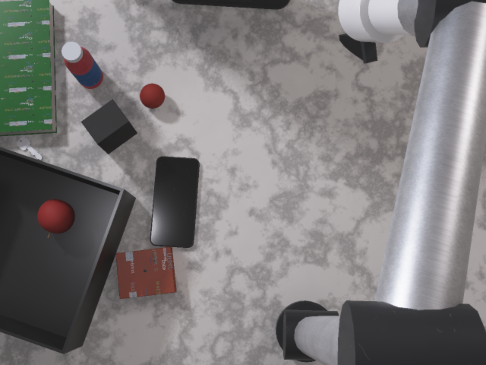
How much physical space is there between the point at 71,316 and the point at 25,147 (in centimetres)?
29.8

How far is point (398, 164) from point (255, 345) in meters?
0.391

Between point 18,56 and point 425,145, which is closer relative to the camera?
point 425,145

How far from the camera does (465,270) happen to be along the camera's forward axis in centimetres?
45.2

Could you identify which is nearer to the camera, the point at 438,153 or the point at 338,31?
the point at 438,153

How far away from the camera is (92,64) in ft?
3.596

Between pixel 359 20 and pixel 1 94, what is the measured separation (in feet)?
2.267

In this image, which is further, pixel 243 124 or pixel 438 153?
pixel 243 124

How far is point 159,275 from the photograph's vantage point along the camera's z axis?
43.52 inches

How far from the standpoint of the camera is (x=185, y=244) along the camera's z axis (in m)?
1.134

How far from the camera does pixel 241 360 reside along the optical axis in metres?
1.116

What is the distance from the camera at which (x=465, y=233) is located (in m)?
0.458

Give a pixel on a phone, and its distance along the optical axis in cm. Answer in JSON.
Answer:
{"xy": [175, 201], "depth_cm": 114.4}

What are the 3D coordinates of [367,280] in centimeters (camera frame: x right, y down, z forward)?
(20.9, 16.5, 113.5)

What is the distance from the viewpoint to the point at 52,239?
1139 mm

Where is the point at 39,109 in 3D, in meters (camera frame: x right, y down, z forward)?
(-0.345, -0.123, 1.142)

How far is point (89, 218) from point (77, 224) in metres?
0.024

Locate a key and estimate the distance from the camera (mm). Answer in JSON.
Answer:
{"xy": [26, 146], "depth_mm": 1161}

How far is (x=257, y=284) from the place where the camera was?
1.133 m
